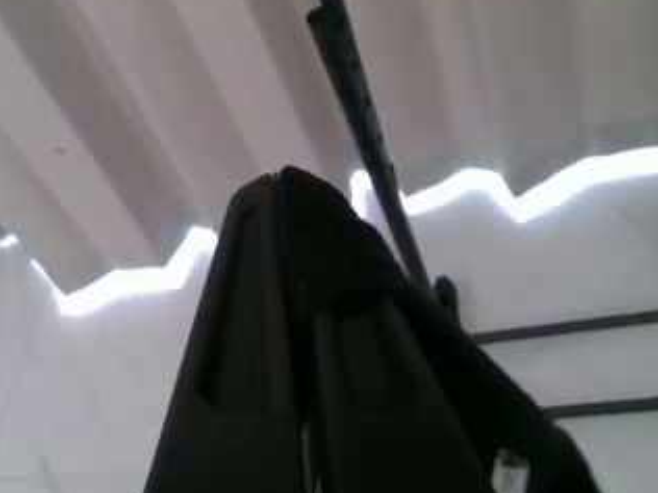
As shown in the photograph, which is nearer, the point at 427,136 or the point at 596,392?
the point at 596,392

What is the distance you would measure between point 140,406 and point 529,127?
0.903m

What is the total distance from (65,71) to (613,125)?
1.014m

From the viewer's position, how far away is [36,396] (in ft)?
4.438

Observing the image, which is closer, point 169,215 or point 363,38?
point 363,38

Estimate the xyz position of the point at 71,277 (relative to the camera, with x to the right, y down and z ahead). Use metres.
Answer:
(-0.603, 0.076, 1.510)

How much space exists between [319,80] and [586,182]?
51.3 centimetres

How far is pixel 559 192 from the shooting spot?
1.296m

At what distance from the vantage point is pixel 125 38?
1156mm

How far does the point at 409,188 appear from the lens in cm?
138.6

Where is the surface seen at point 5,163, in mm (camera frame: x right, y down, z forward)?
(-716, -183, 1394)

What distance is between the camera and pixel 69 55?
117.2cm

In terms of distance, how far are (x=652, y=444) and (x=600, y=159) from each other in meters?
0.525

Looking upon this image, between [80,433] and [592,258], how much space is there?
38.92 inches

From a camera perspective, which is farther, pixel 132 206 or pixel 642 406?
pixel 132 206

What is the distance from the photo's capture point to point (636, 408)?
3.454 feet

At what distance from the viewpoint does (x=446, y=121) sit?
1.333m

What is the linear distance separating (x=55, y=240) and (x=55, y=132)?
1.042ft

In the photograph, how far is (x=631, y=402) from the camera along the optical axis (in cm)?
105.6

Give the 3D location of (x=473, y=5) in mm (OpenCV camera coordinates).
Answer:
(232, -395, 1133)

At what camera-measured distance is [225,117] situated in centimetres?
131.0
